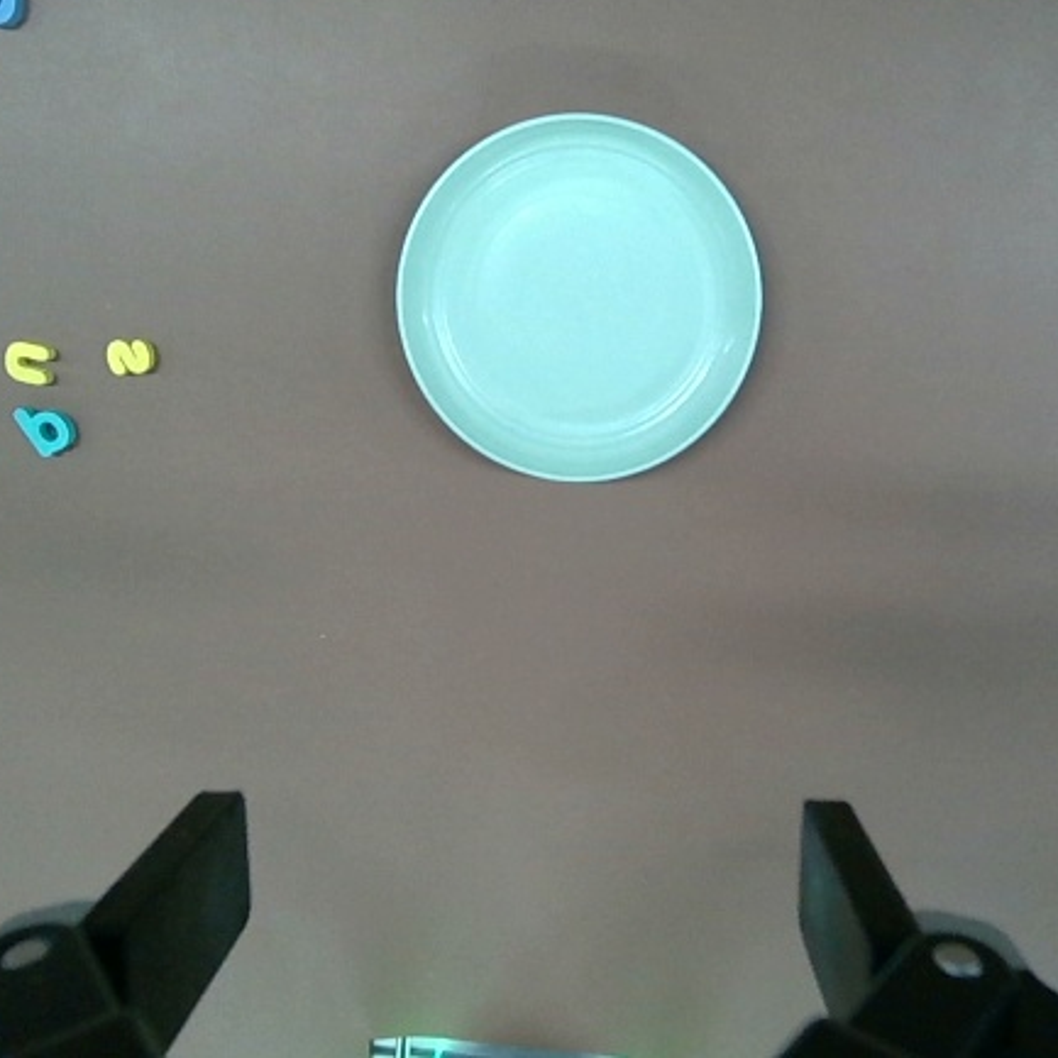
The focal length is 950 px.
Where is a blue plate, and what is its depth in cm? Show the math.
Location: (580, 277)
Edge pixels: (397, 298), (761, 298)
Apparent size = 761 - 397 = 364 px
Real size ~ 19.9 cm
Distance from the camera = focal length * real size / apparent size = 950 * 19.9 / 364 = 51.9 cm
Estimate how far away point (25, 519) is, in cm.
57.7
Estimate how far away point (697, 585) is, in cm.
58.0
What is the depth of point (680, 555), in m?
0.58
